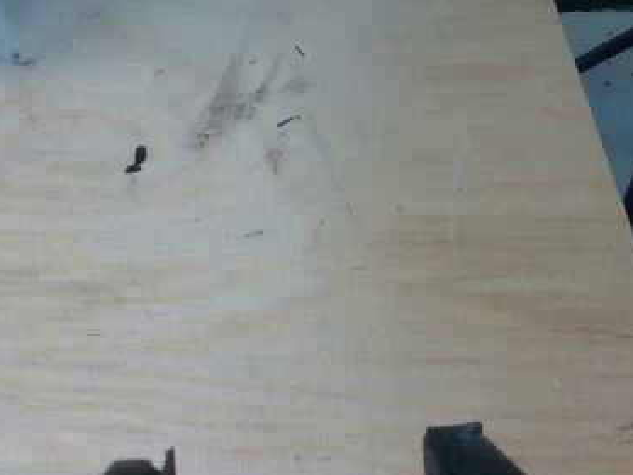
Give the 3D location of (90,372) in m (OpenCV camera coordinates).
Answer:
(-0.068, 0.041, 0.308)

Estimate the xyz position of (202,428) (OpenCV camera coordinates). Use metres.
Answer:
(-0.033, 0.055, 0.297)

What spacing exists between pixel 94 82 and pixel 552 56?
173mm

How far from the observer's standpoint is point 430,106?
383mm

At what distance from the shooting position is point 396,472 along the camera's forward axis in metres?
0.291

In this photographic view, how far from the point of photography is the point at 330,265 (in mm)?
336

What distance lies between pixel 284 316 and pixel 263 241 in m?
0.031

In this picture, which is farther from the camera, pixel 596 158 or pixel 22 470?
pixel 596 158

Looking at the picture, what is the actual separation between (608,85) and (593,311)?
48.83 inches

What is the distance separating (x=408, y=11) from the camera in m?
0.416

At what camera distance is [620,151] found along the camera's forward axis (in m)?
1.418

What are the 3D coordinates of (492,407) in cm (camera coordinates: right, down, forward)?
(5.2, 5.0, 30.5)

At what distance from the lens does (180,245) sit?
0.340 meters

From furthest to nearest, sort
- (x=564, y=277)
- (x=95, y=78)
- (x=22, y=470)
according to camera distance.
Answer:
(x=95, y=78) → (x=564, y=277) → (x=22, y=470)

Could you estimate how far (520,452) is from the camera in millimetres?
296

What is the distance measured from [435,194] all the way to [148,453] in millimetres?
133

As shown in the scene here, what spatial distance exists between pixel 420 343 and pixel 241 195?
0.270 ft

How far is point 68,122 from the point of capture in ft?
1.222

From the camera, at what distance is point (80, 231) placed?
1.121 feet

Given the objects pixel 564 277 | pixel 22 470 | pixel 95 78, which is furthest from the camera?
pixel 95 78

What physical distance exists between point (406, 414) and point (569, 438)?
0.153ft

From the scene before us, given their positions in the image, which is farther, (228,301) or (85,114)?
(85,114)
